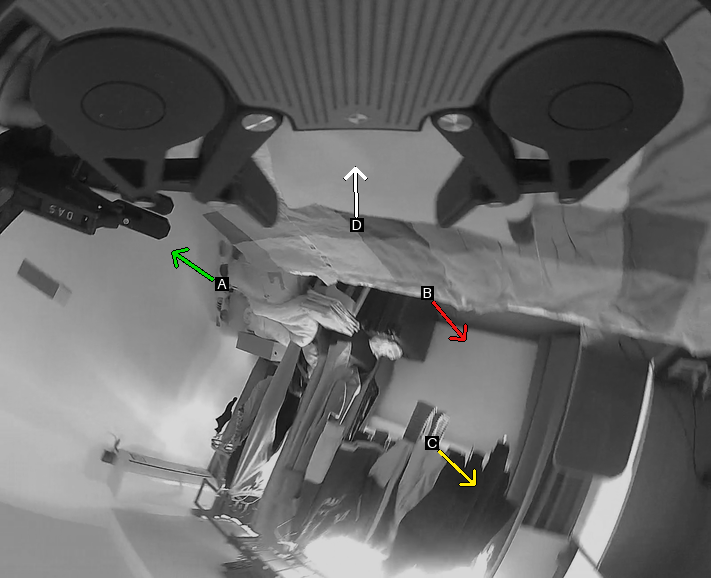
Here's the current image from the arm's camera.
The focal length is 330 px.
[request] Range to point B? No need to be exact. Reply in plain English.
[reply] Judging by eye, point B is 2.4 m from the camera.
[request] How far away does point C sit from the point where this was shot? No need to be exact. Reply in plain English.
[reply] In camera coordinates, point C has a depth of 1.1 m.
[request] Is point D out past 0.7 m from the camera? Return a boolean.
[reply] False
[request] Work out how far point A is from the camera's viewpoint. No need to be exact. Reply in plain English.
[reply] From where the picture was taken, point A is about 1.9 m away.
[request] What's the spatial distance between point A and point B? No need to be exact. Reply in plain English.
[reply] The actual distance between point A and point B is close to 2.1 m.
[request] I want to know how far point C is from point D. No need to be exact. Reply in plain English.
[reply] Point C and point D sit about 1.3 m from each other.
